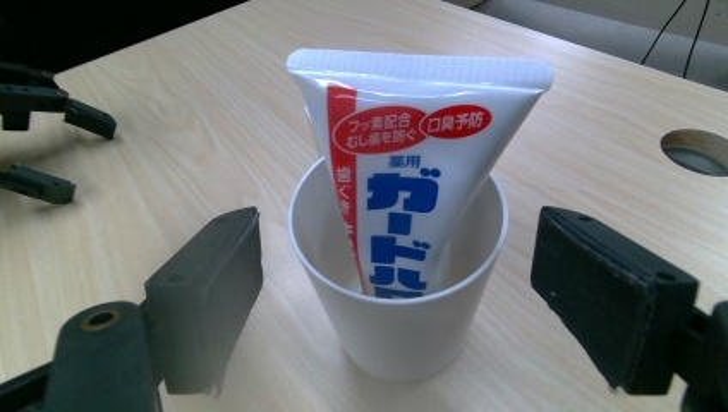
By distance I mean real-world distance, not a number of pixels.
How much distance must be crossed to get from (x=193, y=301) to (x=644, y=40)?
1.538 metres

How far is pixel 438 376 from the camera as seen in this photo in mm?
183

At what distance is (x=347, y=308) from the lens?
0.396 feet

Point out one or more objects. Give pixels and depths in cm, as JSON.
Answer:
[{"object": "cup", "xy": [404, 316], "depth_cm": 11.5}]

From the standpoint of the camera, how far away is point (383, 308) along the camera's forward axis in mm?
110

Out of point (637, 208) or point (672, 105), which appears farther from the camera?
point (672, 105)

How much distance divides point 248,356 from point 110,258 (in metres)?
0.134

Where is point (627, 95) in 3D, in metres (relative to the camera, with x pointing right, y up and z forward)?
(0.218, 0.091, 0.305)

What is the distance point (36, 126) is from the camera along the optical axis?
1.243 ft

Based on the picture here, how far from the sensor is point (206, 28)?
0.494 meters

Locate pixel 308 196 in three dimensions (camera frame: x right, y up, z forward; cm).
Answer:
(-2.2, 0.3, 14.6)

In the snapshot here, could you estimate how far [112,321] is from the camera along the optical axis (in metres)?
0.060

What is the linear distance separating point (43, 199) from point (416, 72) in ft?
1.053

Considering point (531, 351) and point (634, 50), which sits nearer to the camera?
point (531, 351)

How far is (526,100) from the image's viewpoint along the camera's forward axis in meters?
0.084

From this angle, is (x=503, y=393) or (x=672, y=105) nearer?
(x=503, y=393)

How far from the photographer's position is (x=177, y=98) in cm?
38.4

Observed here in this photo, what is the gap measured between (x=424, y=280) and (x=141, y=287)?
0.660 feet
